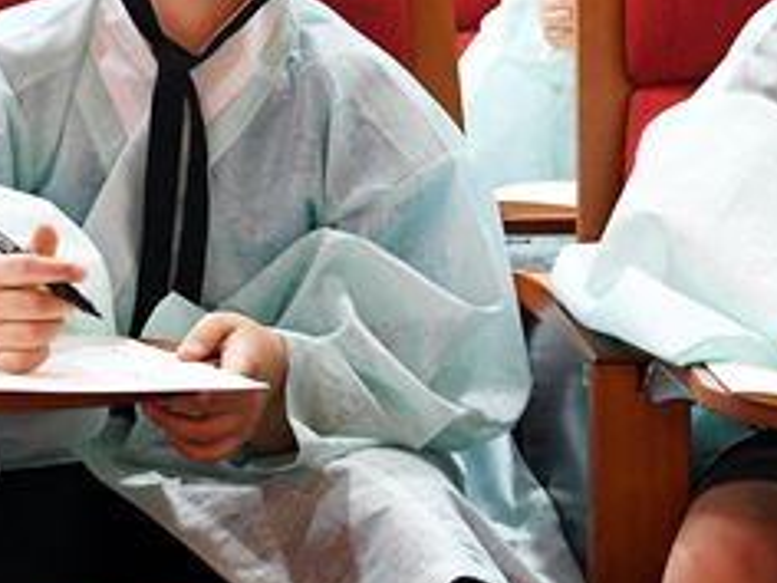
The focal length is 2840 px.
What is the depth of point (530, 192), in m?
2.981
